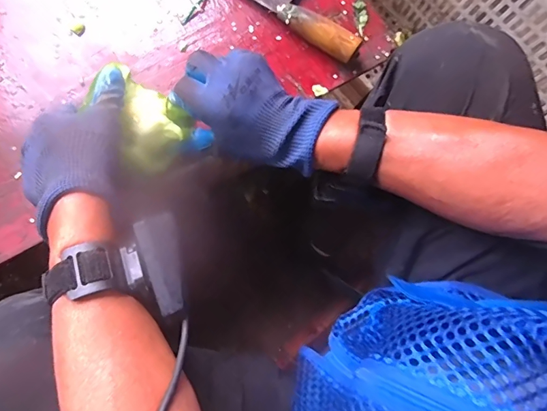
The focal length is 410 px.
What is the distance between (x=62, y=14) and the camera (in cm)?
44.5

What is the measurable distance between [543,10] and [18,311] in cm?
78.3

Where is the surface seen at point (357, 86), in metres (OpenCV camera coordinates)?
(0.109, -0.159, 0.560)

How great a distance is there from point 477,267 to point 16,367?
38.7 cm

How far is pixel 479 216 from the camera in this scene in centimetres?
33.9

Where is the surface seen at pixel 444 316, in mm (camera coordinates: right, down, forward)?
(102, 67, 279)

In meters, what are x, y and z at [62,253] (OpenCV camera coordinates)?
(-0.142, 0.033, 0.264)

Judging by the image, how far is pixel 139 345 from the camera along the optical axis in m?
0.26

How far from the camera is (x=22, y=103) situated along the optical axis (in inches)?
16.65

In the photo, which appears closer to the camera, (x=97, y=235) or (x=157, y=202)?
(x=97, y=235)

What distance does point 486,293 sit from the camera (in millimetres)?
400

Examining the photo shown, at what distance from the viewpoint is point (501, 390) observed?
9.64 inches

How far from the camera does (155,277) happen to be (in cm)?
28.7

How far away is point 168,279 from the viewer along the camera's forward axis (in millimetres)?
290

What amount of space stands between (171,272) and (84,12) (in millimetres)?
352

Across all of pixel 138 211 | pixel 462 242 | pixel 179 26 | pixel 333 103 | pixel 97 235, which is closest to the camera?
pixel 97 235

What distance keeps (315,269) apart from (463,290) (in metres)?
0.40

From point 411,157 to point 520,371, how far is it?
162mm

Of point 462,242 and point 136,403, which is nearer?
point 136,403

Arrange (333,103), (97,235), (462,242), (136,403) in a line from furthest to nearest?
(462,242)
(333,103)
(97,235)
(136,403)

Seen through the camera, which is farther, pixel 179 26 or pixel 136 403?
pixel 179 26

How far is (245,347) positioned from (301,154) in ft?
1.61

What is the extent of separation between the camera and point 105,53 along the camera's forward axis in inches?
17.56
